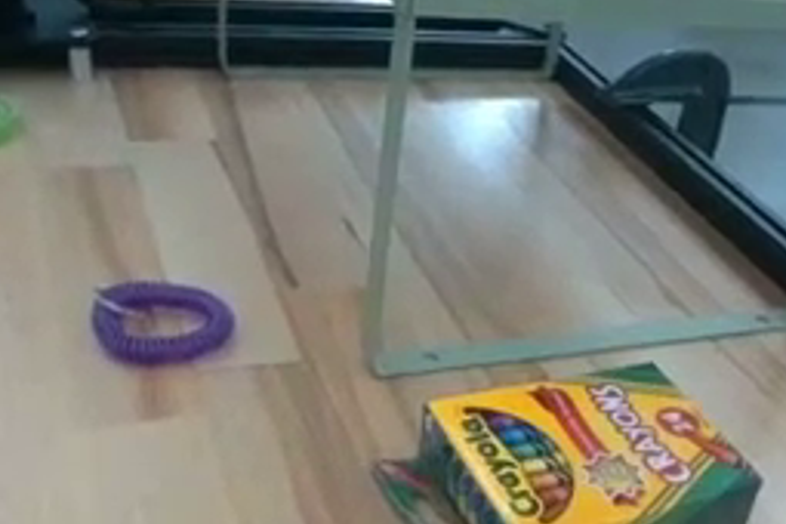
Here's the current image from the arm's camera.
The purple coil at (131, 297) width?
I'd say 5cm.
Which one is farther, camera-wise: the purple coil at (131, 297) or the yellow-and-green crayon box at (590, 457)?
The purple coil is further.
